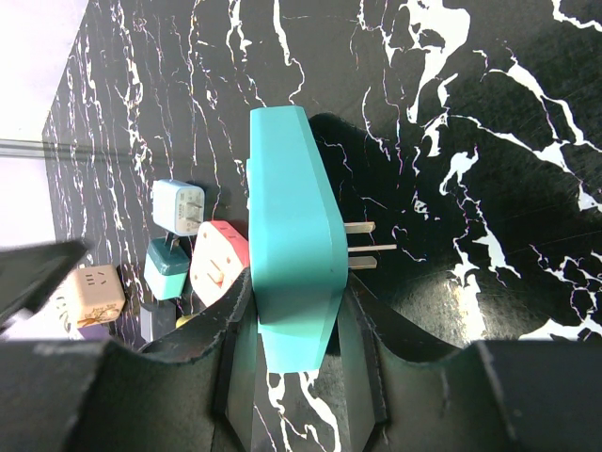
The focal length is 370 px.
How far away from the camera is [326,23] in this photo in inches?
8.17

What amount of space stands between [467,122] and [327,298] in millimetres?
97

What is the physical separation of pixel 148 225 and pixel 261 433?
0.249 metres

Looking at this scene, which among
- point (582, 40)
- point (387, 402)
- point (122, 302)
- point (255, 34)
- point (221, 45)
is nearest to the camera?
point (387, 402)

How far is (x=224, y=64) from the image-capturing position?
28.3cm

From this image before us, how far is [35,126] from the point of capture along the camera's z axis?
0.783 meters

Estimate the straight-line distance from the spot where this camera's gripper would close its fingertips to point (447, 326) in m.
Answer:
0.074

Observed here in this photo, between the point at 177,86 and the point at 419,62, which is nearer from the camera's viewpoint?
the point at 419,62

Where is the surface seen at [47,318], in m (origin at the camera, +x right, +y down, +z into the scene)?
(-0.526, 0.181, 0.745)

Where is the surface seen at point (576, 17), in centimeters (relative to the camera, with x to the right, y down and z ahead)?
(9.5, -7.4, 12.8)

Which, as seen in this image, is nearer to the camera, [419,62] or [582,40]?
[582,40]

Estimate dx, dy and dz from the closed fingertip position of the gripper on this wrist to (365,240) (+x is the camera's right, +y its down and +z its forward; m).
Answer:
(0.034, -0.014, 0.049)

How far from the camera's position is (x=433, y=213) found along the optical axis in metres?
0.170

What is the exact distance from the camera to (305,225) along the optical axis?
0.386 ft

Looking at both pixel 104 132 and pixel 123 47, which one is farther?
pixel 104 132

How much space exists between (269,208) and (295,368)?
0.107 meters

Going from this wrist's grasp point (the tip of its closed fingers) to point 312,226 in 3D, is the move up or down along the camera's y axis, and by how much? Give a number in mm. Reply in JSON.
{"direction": "up", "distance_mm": 20}

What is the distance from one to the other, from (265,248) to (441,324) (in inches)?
4.05

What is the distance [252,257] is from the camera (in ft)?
0.375

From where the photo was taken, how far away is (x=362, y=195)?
0.650 ft

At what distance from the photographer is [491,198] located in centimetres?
15.2

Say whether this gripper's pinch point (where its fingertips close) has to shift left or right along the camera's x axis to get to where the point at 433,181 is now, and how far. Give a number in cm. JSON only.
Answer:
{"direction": "right", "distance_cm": 6.1}

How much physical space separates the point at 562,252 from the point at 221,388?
0.130m

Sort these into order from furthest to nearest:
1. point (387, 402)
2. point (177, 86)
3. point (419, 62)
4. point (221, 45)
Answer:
point (177, 86)
point (221, 45)
point (419, 62)
point (387, 402)

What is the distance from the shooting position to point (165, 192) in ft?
1.021

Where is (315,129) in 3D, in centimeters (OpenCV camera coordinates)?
(0.6, -6.0, 22.0)

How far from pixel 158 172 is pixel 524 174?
33.9 cm
